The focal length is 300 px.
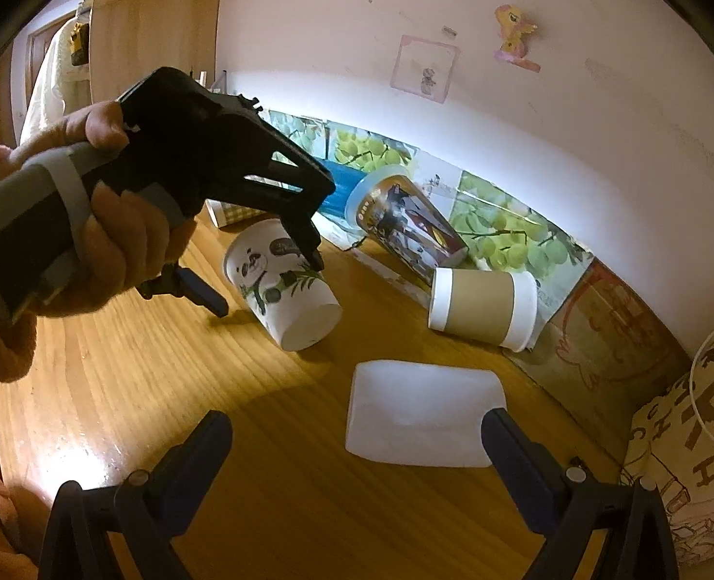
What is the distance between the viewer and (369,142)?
1.141 ft

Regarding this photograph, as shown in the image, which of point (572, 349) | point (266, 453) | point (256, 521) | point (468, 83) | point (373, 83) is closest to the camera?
point (256, 521)

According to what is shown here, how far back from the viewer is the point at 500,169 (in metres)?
0.252

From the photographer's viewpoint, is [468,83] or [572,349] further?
[572,349]

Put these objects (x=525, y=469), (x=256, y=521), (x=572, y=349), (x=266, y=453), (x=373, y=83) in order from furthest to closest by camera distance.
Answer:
(x=373, y=83), (x=572, y=349), (x=266, y=453), (x=256, y=521), (x=525, y=469)

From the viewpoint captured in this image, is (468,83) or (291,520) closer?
(291,520)

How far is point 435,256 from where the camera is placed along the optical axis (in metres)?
0.262

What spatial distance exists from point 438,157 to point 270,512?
0.348 meters

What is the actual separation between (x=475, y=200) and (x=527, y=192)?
0.192ft

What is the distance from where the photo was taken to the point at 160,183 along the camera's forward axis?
10.5cm

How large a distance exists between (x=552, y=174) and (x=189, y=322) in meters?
0.348

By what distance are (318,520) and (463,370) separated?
0.129m

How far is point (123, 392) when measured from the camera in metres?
0.171

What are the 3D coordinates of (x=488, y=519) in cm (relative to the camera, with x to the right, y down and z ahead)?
(9.0, 15.1, 14.2)

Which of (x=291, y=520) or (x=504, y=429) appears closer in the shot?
(x=504, y=429)

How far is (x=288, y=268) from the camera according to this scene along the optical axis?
20.3 cm

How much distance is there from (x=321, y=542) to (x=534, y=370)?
0.230m

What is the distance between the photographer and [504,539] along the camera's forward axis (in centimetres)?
13.0

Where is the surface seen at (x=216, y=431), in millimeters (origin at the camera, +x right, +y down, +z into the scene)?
(-49, 48, 87)

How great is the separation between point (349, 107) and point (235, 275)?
0.274m

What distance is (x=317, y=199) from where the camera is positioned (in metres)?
0.172

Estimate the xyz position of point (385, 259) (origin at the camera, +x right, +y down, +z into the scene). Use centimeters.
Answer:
(3.0, -3.3, 32.0)

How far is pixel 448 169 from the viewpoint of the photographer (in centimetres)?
29.3
